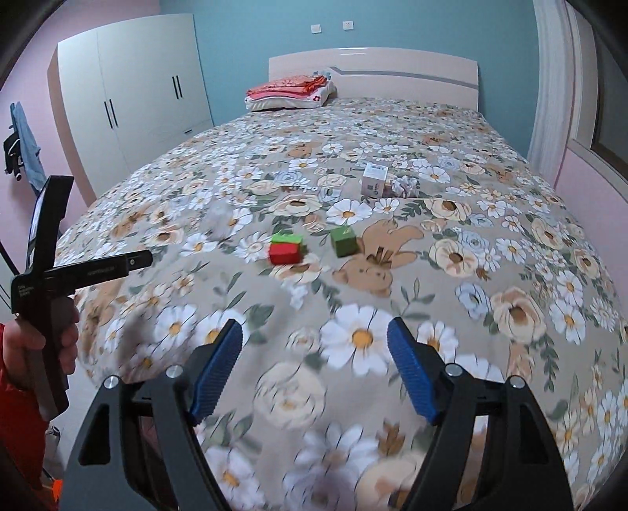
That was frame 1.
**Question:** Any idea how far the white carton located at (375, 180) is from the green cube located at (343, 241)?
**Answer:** 0.166 m

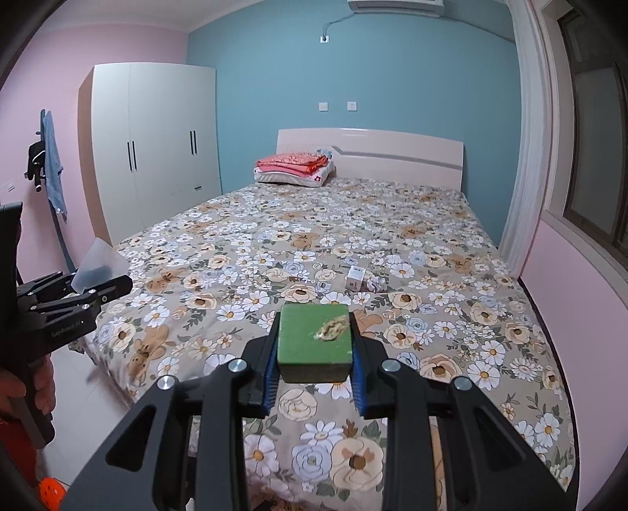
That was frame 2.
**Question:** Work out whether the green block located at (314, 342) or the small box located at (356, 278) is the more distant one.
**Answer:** the small box

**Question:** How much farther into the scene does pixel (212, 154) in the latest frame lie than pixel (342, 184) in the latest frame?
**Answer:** 0.565 m

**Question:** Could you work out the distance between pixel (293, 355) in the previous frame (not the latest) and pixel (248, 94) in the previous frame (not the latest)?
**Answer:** 1.909 m

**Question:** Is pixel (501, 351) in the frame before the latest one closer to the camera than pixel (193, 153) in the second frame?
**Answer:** yes

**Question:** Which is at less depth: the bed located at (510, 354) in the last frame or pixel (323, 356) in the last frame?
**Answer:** pixel (323, 356) in the last frame

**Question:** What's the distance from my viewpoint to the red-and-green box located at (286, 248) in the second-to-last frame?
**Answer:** 0.315 m

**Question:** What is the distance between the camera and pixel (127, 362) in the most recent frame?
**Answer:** 0.385 m

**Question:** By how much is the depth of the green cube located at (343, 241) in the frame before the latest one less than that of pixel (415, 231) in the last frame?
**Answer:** 0.714 m

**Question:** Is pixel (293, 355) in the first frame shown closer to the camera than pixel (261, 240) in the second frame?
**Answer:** yes

